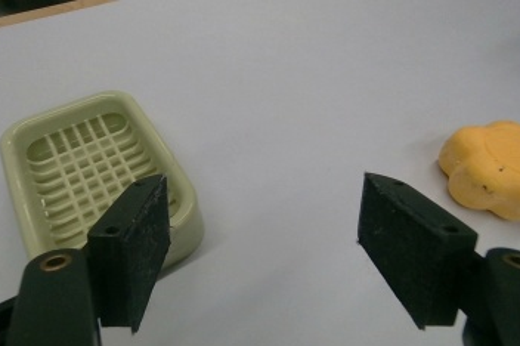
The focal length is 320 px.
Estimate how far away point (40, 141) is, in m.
0.21
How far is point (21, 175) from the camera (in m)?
0.18
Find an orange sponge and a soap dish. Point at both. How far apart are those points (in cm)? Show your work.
Orange sponge: at (500, 169), depth ≈ 18.0 cm
Soap dish: at (101, 178), depth ≈ 19.5 cm
Gap across the image ≈ 23.2 cm
Depth gap = 19.5 - 18.0 = 1.5 cm
Straight-line distance = √(gap across the image² + depth gap²) = √(23.2² + 1.5²) = 23.2 cm
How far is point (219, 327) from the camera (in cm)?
16.0
